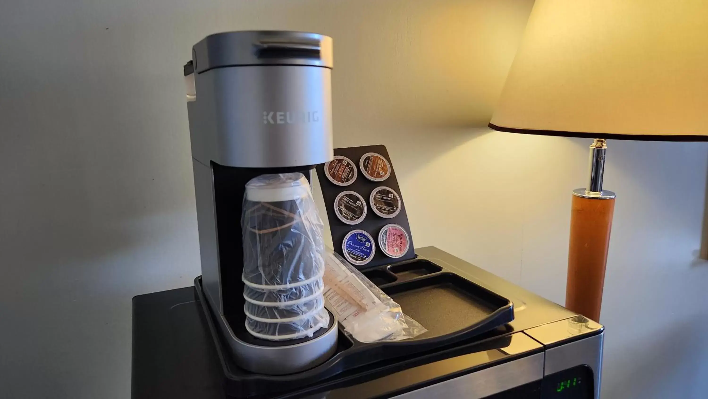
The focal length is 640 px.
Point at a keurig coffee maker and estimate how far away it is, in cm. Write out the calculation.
Location: (247, 144)
Edges: (253, 371), (258, 31)
Apparent size = √((258 - 253)² + (371 - 31)²) = 340 px
True size ≈ 31.1 cm
Depth = focal length · true size / apparent size = 640 · 31.1 / 340 = 58.5 cm
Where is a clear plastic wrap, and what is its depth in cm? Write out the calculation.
Location: (282, 258)
Edges: (278, 174), (287, 339)
Apparent size = √((287 - 278)² + (339 - 174)²) = 165 px
True size ≈ 15.7 cm
Depth = focal length · true size / apparent size = 640 · 15.7 / 165 = 60.9 cm
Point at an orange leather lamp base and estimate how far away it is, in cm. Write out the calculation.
Location: (588, 254)
Edges: (583, 314), (592, 199)
Apparent size = √((592 - 583)² + (314 - 199)²) = 115 px
True size ≈ 17.1 cm
Depth = focal length · true size / apparent size = 640 · 17.1 / 115 = 95.2 cm
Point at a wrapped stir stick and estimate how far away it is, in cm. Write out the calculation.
Location: (364, 305)
Edges: (324, 270), (404, 339)
Apparent size = √((404 - 324)² + (339 - 270)²) = 106 px
True size ≈ 11.7 cm
Depth = focal length · true size / apparent size = 640 · 11.7 / 106 = 70.6 cm
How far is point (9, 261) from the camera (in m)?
0.847
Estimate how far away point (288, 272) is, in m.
0.602
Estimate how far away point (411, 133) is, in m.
1.053
